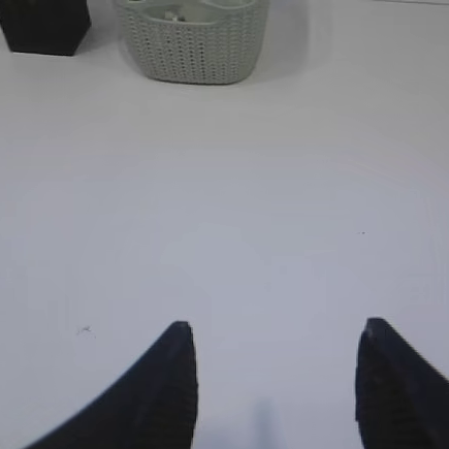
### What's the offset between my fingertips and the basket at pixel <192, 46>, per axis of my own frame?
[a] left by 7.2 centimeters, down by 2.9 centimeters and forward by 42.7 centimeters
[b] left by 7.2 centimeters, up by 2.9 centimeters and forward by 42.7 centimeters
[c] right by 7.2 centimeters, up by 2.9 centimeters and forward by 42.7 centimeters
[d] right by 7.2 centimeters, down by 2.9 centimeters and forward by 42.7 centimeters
[b]

